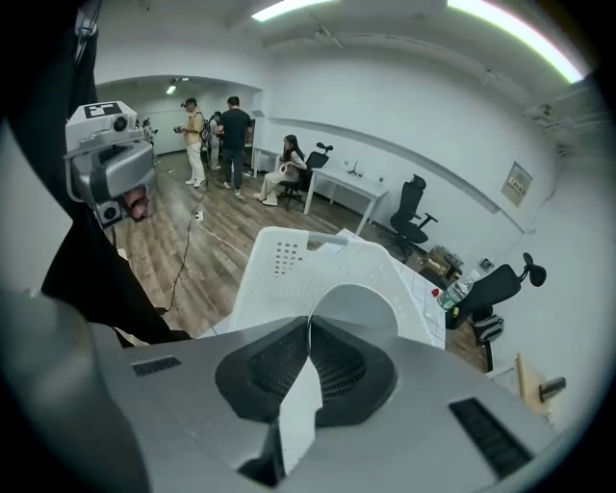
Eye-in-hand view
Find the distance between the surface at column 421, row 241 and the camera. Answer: The surface at column 421, row 241 sits about 174.0cm away.
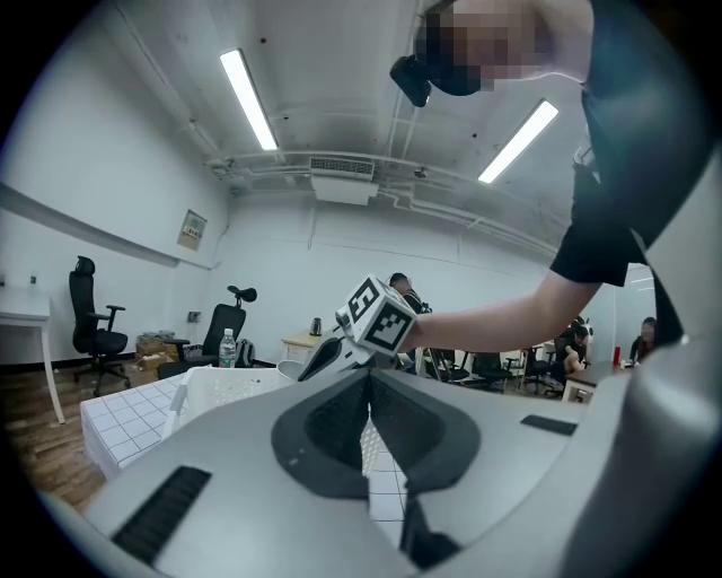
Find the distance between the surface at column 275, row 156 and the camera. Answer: The surface at column 275, row 156 sits about 203.1cm away.
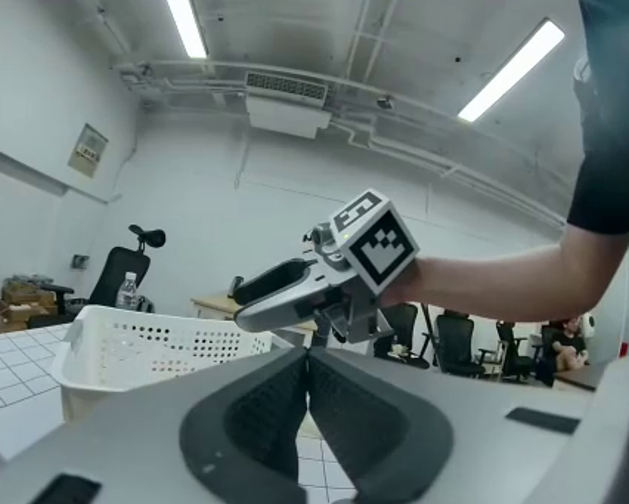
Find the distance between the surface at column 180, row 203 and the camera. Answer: The surface at column 180, row 203 sits about 253.6cm away.
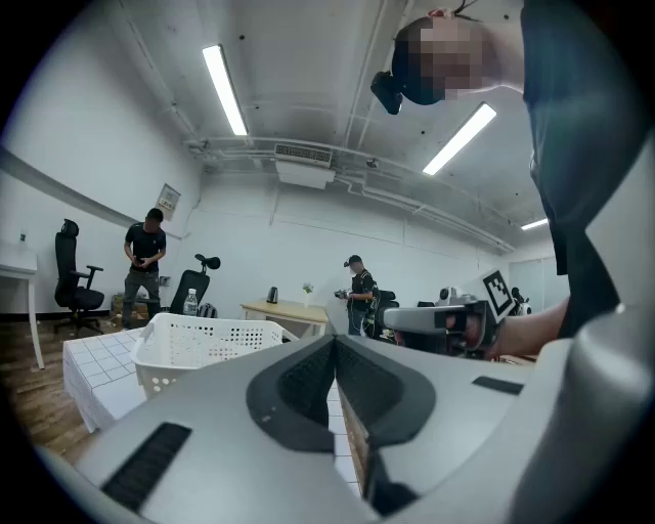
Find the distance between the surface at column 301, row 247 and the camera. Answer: The surface at column 301, row 247 sits about 268.8cm away.
